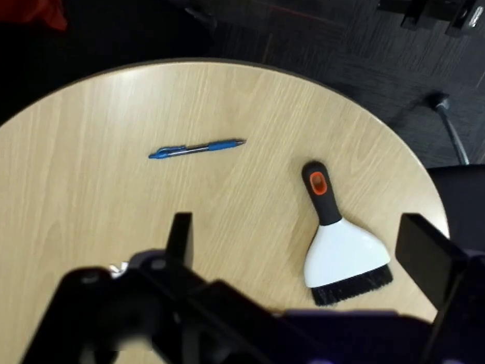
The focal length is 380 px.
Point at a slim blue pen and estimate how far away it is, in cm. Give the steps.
Pixel: (197, 148)
Opposite edges: (149, 155), (245, 140)
Apparent span = √((245 − 149)² + (155 − 140)²) = 97 px
Actual span ≈ 13.9 cm
Depth = focal length × actual span ÷ apparent span = 380 × 13.9 ÷ 97 = 54.5 cm
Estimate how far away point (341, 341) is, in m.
0.087
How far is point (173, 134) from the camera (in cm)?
53.2
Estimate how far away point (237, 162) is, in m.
0.562
